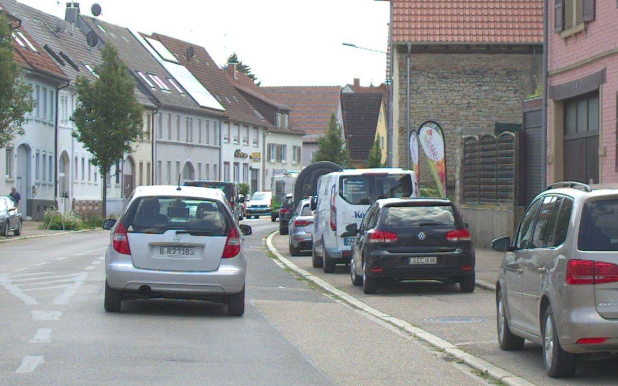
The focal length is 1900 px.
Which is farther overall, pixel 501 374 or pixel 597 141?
pixel 597 141

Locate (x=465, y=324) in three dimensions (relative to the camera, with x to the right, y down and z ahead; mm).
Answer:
(1779, 1487, 21581)

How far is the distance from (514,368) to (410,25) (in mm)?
54407

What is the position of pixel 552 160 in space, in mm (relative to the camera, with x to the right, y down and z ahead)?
(5651, -751, 44367)

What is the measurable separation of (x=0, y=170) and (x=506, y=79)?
2047 cm

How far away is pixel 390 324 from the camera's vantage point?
21879 millimetres

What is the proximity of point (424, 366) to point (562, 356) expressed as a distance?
149 centimetres

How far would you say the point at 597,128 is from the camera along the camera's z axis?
40.3m

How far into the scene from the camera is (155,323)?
20798 millimetres

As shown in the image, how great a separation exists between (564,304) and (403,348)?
2692mm

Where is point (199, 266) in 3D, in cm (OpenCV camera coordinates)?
(-131, 87, 2275)

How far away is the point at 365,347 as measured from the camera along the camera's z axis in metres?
18.7

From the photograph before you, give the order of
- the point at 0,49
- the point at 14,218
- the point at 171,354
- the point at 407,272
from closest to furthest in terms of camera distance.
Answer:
the point at 171,354
the point at 407,272
the point at 0,49
the point at 14,218

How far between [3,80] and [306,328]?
1659 inches

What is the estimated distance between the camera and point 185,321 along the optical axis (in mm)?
21605

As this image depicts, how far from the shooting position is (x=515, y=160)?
46.9 meters

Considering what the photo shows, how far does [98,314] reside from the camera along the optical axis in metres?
22.1

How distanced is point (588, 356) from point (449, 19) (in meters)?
55.6

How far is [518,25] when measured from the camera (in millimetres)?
70490

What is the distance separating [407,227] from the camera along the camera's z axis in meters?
29.1

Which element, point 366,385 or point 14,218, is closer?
point 366,385

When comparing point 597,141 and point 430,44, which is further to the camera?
point 430,44

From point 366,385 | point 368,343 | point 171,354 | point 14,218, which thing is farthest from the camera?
point 14,218
